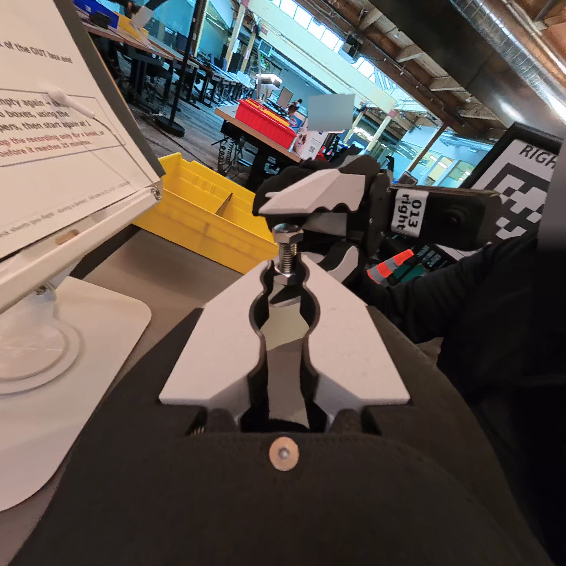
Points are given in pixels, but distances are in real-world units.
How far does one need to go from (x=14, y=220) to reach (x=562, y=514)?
1.684 ft

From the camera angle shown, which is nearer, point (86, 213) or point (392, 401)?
point (392, 401)

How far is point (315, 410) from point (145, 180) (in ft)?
1.166

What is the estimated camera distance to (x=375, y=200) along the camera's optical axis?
0.202m

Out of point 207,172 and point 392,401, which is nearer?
point 392,401

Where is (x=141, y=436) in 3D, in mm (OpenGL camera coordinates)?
(-32, -35, -56)

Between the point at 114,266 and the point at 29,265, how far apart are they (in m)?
0.283

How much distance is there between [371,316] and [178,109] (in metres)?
5.516

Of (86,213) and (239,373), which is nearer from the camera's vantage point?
(239,373)

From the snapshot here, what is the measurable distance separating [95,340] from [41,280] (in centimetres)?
19.1

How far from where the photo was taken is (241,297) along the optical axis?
10.0cm

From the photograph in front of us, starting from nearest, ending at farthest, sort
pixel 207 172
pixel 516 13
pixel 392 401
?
1. pixel 392 401
2. pixel 207 172
3. pixel 516 13

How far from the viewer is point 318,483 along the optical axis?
4.5 cm

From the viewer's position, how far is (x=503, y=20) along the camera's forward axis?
8.697ft

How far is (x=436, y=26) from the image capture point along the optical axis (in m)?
3.043

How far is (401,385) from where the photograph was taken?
66 mm

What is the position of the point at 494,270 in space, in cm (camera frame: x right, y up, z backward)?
(31.9, 1.9, -36.1)

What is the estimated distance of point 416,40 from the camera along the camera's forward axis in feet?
10.577

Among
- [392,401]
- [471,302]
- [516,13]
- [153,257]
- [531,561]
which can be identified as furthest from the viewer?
[516,13]

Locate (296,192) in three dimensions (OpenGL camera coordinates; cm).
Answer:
(0.8, 5.0, -13.6)

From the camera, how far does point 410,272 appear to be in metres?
2.466

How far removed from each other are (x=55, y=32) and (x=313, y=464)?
1.099 ft

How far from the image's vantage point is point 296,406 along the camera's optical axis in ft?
1.154
